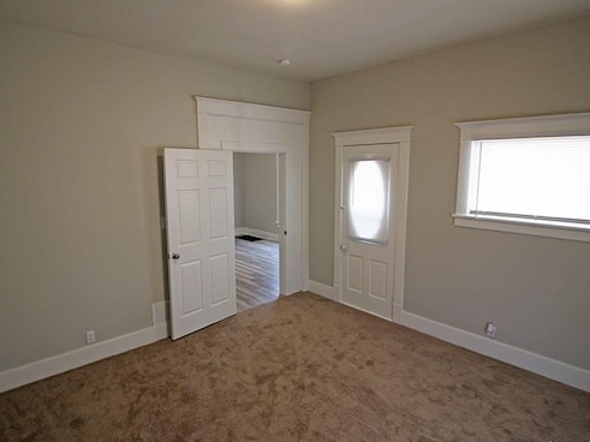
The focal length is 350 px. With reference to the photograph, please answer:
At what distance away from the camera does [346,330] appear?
3831mm

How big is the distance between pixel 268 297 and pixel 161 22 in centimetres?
344

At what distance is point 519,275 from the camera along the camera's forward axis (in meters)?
3.11

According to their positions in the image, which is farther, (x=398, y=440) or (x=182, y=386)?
(x=182, y=386)

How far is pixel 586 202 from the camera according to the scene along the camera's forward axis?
2.77m

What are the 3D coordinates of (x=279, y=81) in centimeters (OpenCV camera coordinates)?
(-20, -177, 437)

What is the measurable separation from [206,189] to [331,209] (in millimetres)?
1722

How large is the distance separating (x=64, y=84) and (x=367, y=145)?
3.06 metres

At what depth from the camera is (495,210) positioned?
3254mm

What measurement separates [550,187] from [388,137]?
157 cm

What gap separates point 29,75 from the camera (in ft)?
8.75

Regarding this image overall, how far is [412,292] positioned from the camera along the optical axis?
12.7 ft

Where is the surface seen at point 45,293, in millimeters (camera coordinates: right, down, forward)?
(-2121, 616, 2887)

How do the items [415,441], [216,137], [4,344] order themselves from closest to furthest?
[415,441] → [4,344] → [216,137]

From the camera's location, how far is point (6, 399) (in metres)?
2.65

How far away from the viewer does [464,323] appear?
351 centimetres

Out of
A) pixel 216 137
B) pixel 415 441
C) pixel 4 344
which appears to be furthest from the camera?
pixel 216 137

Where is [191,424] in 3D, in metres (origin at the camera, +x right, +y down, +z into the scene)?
(-0.73, 1.43, 2.43)

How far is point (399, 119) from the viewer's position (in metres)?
3.79

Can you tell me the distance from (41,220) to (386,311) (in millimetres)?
3601

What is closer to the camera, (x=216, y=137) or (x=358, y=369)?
(x=358, y=369)

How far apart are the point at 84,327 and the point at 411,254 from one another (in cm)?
333
